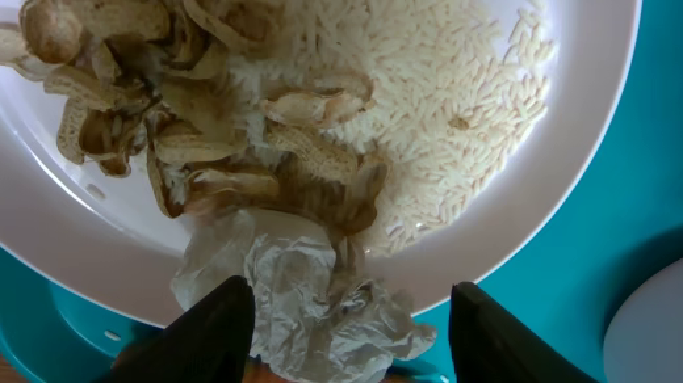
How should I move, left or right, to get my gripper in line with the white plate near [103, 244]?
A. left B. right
A. left
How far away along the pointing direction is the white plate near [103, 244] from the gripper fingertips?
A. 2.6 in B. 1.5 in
B. 1.5 in
